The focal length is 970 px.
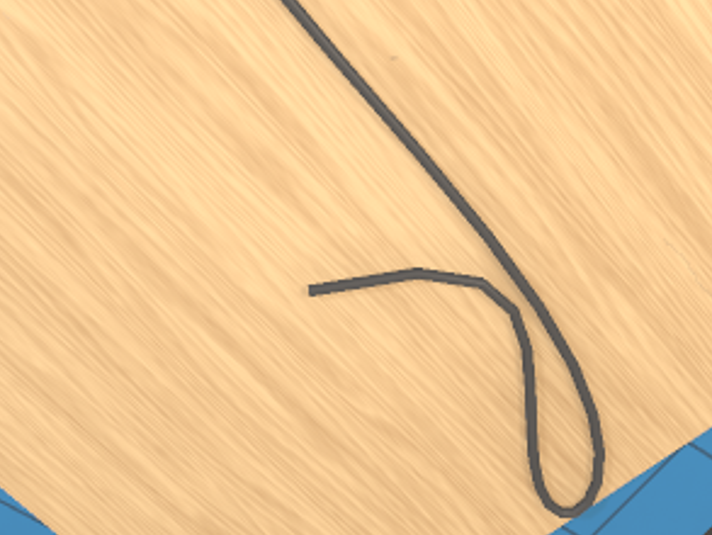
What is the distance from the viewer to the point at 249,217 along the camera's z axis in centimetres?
33.9

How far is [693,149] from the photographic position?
33.5 cm

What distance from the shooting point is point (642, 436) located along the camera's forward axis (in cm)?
38.4

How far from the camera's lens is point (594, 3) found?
31.3cm

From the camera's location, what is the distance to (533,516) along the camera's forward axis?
1.308 feet

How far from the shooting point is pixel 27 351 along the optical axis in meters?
0.358

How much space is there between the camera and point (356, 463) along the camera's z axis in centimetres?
38.5

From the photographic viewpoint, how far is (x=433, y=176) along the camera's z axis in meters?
0.331

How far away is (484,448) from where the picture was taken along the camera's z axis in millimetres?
384
